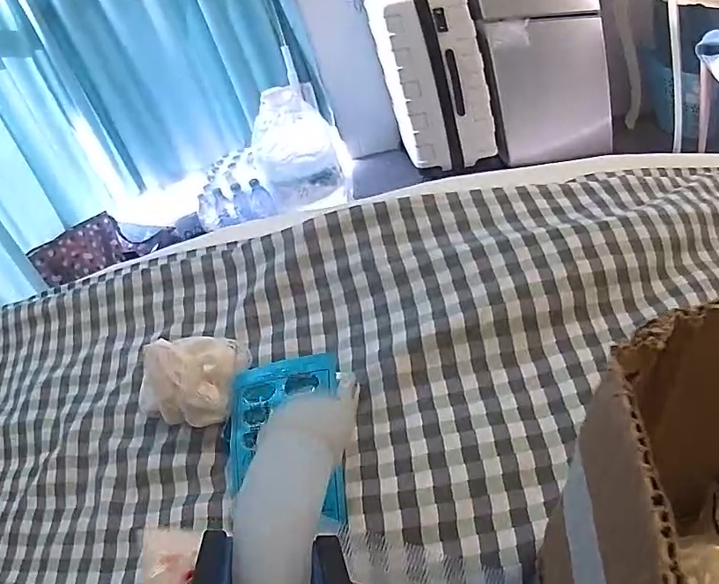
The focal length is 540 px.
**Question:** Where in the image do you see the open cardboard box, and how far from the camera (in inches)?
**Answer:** [636, 523], 4 in

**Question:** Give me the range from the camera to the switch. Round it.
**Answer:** Not found.

